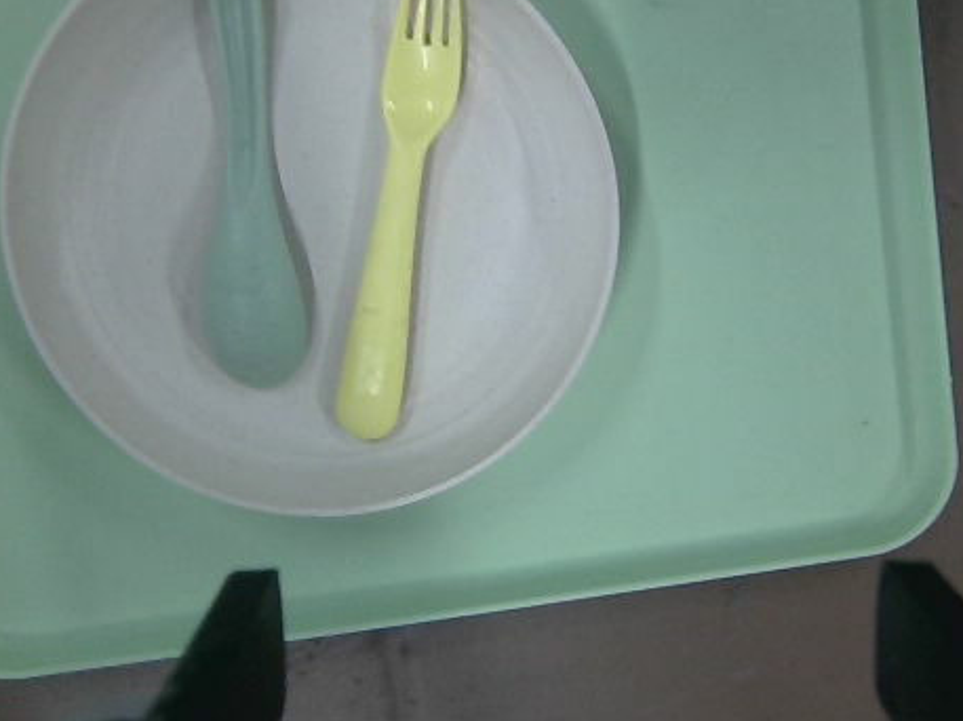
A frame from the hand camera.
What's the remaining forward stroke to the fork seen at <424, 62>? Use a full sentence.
The gripper's remaining advance to be level with the fork seen at <424, 62> is 0.17 meters.
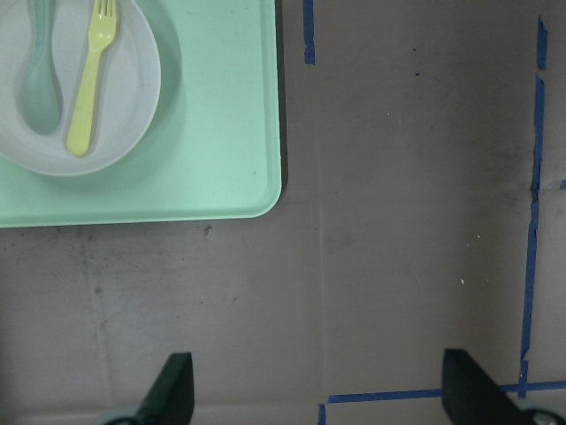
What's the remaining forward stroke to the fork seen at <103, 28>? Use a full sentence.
The gripper's remaining advance to be level with the fork seen at <103, 28> is 0.25 meters.
